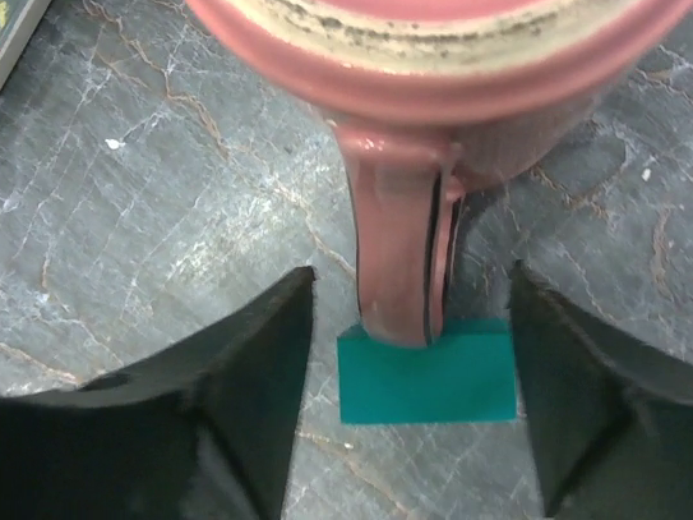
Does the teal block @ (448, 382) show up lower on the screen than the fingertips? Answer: Yes.
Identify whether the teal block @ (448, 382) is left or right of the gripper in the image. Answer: Right, as far as I can tell.
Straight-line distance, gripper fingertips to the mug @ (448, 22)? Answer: It's 93 mm.
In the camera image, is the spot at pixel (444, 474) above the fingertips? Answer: No.
